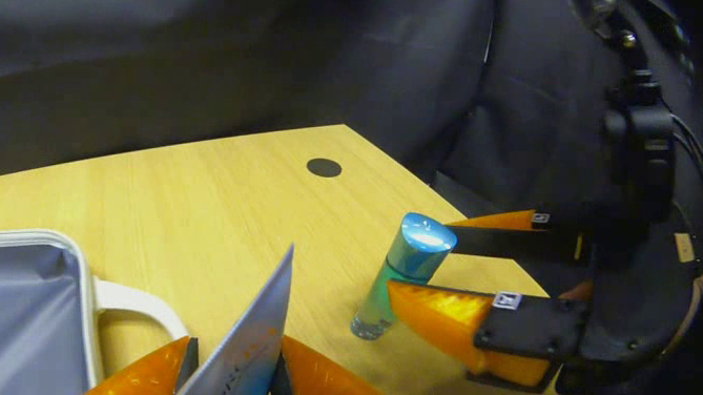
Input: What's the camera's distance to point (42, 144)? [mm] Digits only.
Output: 317
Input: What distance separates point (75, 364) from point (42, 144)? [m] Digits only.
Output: 0.371
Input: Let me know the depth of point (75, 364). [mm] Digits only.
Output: 162
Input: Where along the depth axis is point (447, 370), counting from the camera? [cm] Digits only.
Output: 27.2
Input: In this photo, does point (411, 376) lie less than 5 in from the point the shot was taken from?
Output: no
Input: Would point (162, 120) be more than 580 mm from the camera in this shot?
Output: no
